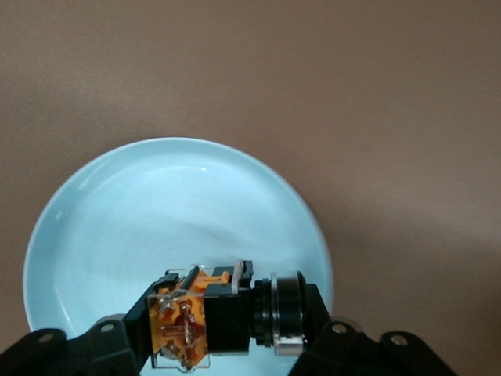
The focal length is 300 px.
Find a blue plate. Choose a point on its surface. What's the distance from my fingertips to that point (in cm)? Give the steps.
Where the fingertips would meet: at (233, 306), depth ≈ 16.4 cm
Blue plate: at (155, 205), depth ≈ 18.9 cm
Ahead = object depth − fingertip depth = 18.9 − 16.4 = 2.5 cm
Right of the fingertips ≈ -5.0 cm
Down from the fingertips ≈ -5.3 cm
Straight-line distance = √(ahead² + right² + down²) = √(2.5² + (-5.0)² + (-5.3)²) = 7.7 cm
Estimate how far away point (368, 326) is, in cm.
20.9
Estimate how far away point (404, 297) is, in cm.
20.8
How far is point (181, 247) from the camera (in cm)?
19.2
